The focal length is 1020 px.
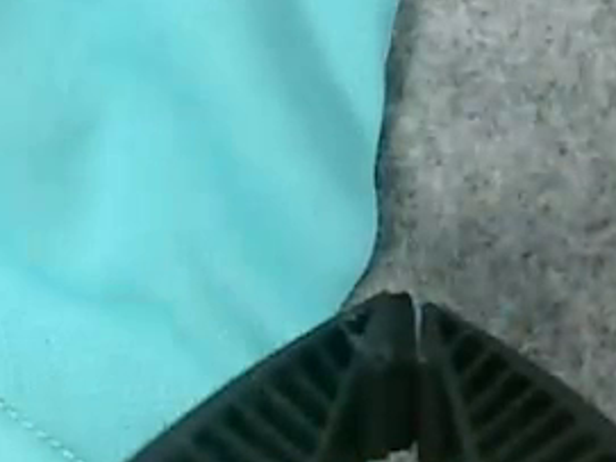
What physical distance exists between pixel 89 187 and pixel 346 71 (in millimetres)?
37

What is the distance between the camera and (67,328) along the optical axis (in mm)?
142

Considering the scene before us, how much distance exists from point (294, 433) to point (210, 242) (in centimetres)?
3.9

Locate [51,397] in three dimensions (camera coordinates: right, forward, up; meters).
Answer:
(-0.032, 0.142, -0.021)

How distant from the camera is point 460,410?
10.5 centimetres

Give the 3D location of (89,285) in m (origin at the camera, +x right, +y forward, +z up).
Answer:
(-0.028, 0.141, -0.007)

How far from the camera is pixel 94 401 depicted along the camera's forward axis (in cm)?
14.1

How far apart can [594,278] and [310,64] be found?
0.047 metres

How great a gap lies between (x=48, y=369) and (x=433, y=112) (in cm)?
6.0

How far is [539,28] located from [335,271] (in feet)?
0.142

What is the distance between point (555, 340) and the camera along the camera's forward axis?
0.441ft

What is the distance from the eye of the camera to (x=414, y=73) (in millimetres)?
140

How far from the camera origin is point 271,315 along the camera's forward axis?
13.7 centimetres

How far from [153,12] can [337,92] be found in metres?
0.025

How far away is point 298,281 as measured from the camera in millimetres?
136

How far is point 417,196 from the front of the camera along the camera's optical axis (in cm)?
14.0

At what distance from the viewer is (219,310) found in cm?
13.8

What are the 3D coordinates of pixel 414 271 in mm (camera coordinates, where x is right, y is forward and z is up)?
(14, 139, -6)
